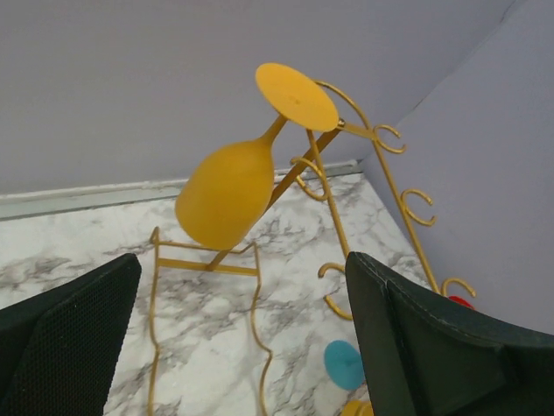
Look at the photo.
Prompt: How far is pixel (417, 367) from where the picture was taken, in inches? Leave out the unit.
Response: 3.4

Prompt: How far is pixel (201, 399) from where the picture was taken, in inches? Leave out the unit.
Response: 18.1

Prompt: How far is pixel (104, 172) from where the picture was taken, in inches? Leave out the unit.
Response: 21.3

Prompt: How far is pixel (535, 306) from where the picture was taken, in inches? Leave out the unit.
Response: 28.2

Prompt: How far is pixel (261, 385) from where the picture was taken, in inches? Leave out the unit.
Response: 19.8

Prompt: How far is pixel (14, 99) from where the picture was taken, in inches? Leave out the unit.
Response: 14.6

